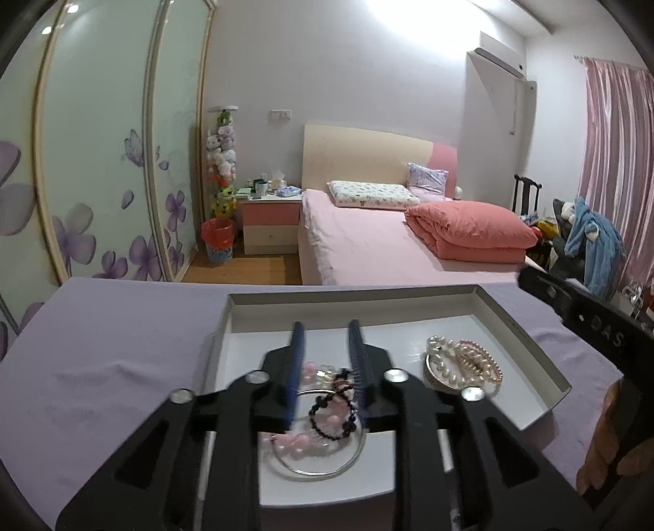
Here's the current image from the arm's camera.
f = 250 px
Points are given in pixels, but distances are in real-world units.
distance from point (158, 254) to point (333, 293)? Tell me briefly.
Just about 1.43 m.
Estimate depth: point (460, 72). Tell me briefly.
Around 1.70 m.
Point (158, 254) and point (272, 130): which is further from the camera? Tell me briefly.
The more distant is point (272, 130).
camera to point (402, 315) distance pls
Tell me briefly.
Point (402, 315) sits about 0.29 m away.
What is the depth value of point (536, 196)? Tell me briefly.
I'd estimate 1.91 m.
